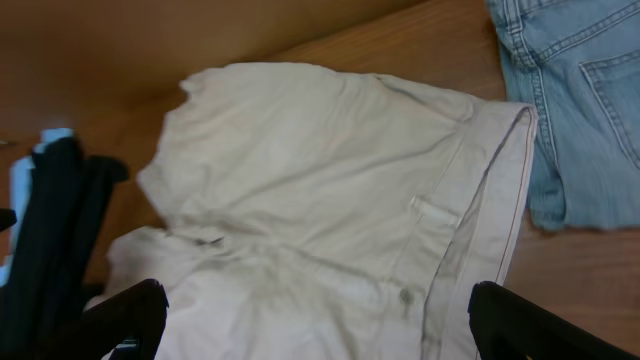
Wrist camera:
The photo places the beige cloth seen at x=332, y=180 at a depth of 422 mm.
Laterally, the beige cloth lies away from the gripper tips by 18 mm to the right.
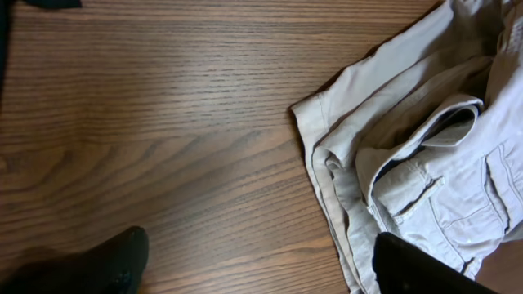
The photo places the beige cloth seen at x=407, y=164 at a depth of 239 mm.
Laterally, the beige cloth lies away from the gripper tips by 132 mm to the right.
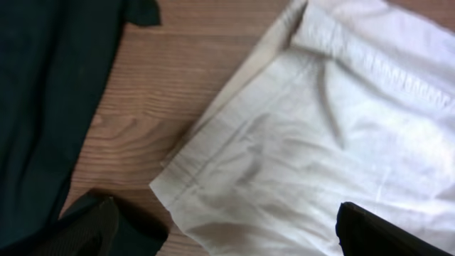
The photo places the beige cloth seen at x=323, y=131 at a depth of 233 mm.
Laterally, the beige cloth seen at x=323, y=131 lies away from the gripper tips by 97 mm to the right.
